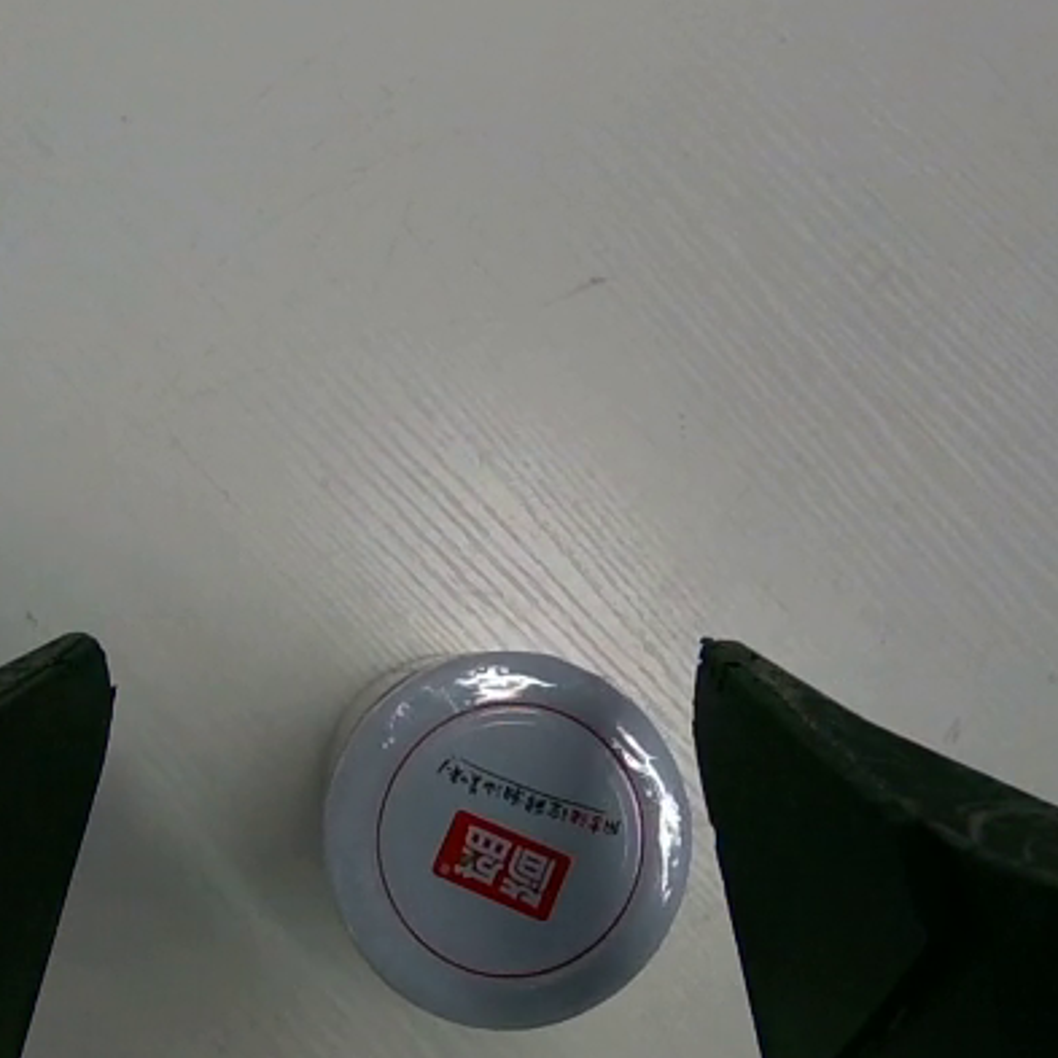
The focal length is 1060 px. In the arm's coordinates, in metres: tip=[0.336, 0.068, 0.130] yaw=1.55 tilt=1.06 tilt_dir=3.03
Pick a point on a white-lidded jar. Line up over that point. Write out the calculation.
White-lidded jar: at (510, 835)
Where the gripper would land: (345, 686)
Offset right in the image ~ 0.022 m
Offset up in the image ~ -0.027 m
Image right, in the arm's axes = (cos(yaw), sin(yaw)) = (cos(1.55), sin(1.55)) = (0.021, 1.000)
Image up, in the arm's axes = (-sin(yaw), cos(yaw)) = (-1.000, 0.021)
Move = offset right * image right + offset up * image up = 0.022 * (0.021, 1.000) + (-0.027) * (-1.000, 0.021) = (0.027, 0.021) m
Goal = tip + move = (0.336, 0.068) + (0.027, 0.021) = (0.363, 0.089) m
Length of the move = sqrt(0.027**2 + 0.021**2) = 0.034 m
Lined up to begin with (within 0.02 m)? 0.034 >= 0.02, so no
